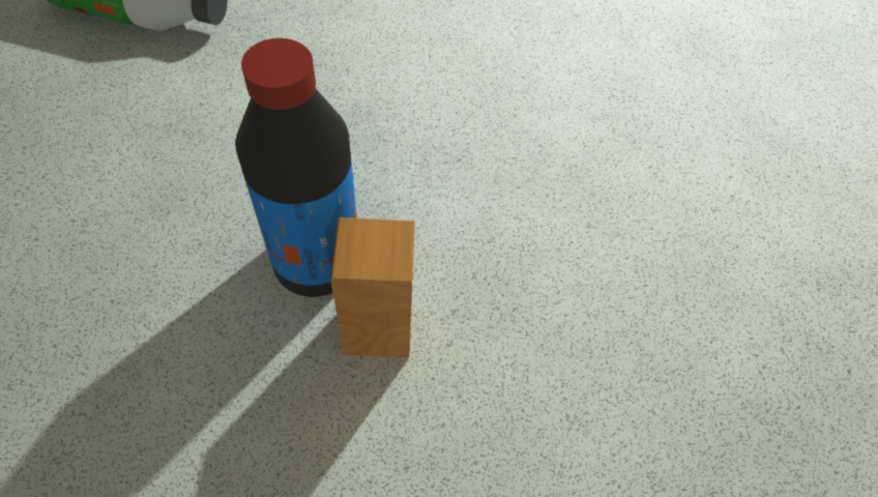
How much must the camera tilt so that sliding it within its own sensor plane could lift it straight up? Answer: approx. 58 degrees
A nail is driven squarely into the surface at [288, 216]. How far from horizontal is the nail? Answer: approx. 0 degrees
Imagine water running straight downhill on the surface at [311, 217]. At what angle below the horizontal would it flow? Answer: approx. 90 degrees
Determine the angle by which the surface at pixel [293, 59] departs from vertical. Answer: approx. 90 degrees
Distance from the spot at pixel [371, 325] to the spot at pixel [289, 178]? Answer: approx. 9.1cm
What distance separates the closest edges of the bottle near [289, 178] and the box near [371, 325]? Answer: approx. 1.0cm
